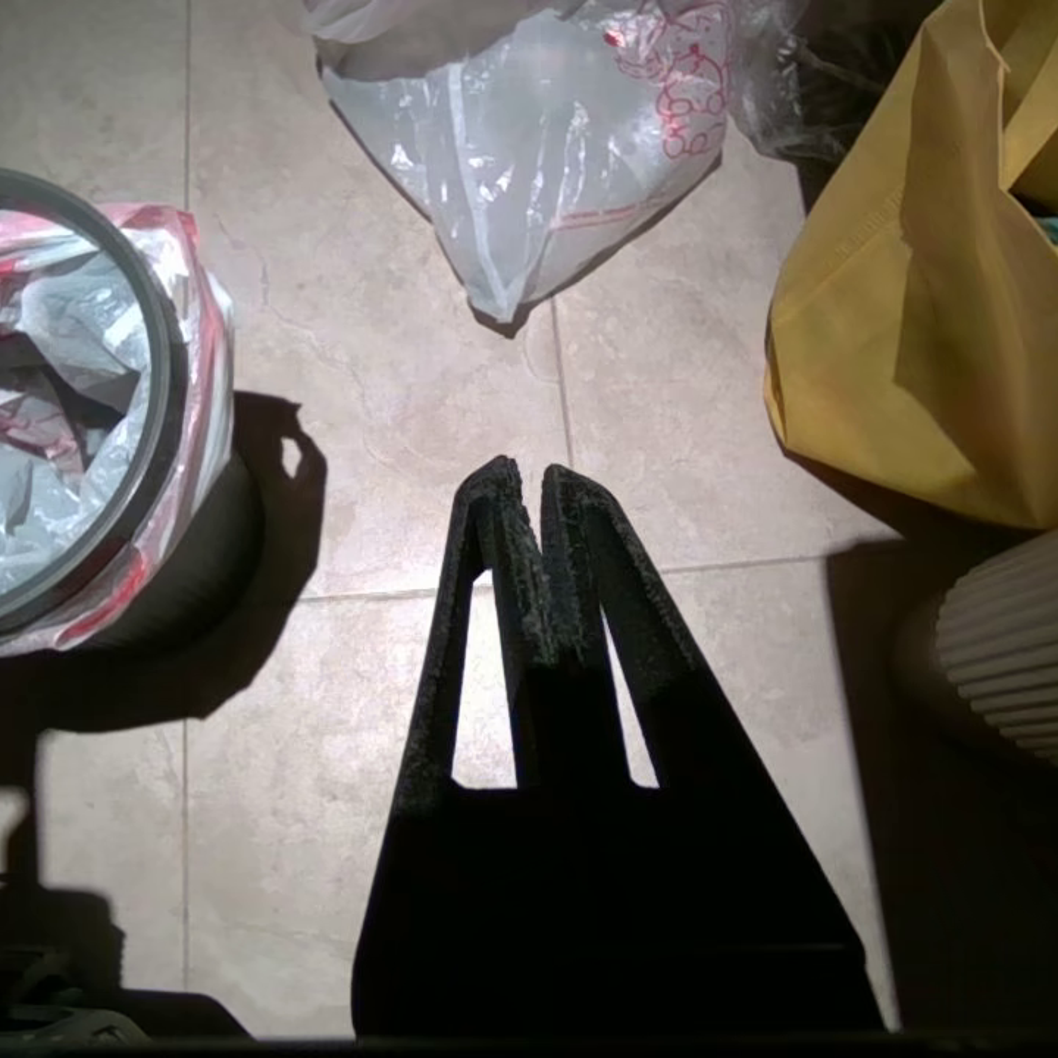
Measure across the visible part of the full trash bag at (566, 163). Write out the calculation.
True size ≈ 26.9 cm
Endpoints: (373, 163), (716, 163)
Size in pixels = 716 - 373 = 343 px
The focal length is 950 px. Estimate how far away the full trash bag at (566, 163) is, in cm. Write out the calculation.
Depth = focal length · true size / size in pixels = 950 · 26.9 / 343 = 74.5 cm
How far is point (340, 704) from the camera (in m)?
0.683
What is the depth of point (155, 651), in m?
0.692
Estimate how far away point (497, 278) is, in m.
0.705
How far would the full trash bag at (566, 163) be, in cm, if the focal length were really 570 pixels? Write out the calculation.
Depth = focal length · true size / size in pixels = 570 · 26.9 / 343 = 44.7 cm
